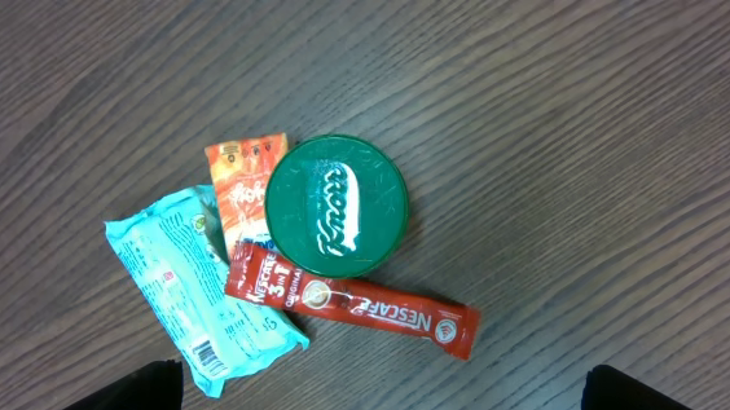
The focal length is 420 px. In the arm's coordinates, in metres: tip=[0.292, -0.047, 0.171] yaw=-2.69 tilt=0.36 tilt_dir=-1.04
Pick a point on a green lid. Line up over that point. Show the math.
Green lid: at (338, 195)
Where the gripper would land: (393, 265)
Gap right in the image ≈ -0.025 m
Gap up in the image ≈ 0.043 m
Image right, in the arm's axes = (cos(yaw), sin(yaw)) = (cos(-2.69), sin(-2.69)) = (-0.900, -0.436)
Image up, in the arm's axes = (-sin(yaw), cos(yaw)) = (0.436, -0.900)
Move = gap right * image right + gap up * image up = -0.025 * (-0.900, -0.436) + 0.043 * (0.436, -0.900) = (0.041, -0.028) m
Goal = tip + move = (0.292, -0.047) + (0.041, -0.028) = (0.333, -0.075) m
Length of the move = sqrt(0.041^2 + (-0.028)^2) = 0.050 m
Lined up before the move (within 0.02 m)? 0.050 >= 0.02, so no
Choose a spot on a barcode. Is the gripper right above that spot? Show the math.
Barcode: at (211, 364)
Where the gripper would land: (393, 265)
Gap right in the image ≈ -0.114 m
Gap up in the image ≈ -0.063 m
Image right, in the arm's axes = (cos(yaw), sin(yaw)) = (cos(-2.69), sin(-2.69)) = (-0.900, -0.436)
Image up, in the arm's axes = (-sin(yaw), cos(yaw)) = (0.436, -0.900)
Move = gap right * image right + gap up * image up = -0.114 * (-0.900, -0.436) + (-0.063) * (0.436, -0.900) = (0.075, 0.106) m
Goal = tip + move = (0.292, -0.047) + (0.075, 0.106) = (0.367, 0.059) m
Length of the move = sqrt(0.075^2 + 0.106^2) = 0.130 m
Lined up (within 0.02 m)? 0.130 >= 0.02, so no
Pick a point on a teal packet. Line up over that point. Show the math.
Teal packet: at (231, 335)
Where the gripper would land: (393, 265)
Gap right in the image ≈ -0.100 m
Gap up in the image ≈ -0.043 m
Image right, in the arm's axes = (cos(yaw), sin(yaw)) = (cos(-2.69), sin(-2.69)) = (-0.900, -0.436)
Image up, in the arm's axes = (-sin(yaw), cos(yaw)) = (0.436, -0.900)
Move = gap right * image right + gap up * image up = -0.100 * (-0.900, -0.436) + (-0.043) * (0.436, -0.900) = (0.071, 0.082) m
Goal = tip + move = (0.292, -0.047) + (0.071, 0.082) = (0.363, 0.035) m
Length of the move = sqrt(0.071^2 + 0.082^2) = 0.108 m
Lined up before the move (within 0.02 m)? 0.108 >= 0.02, so no
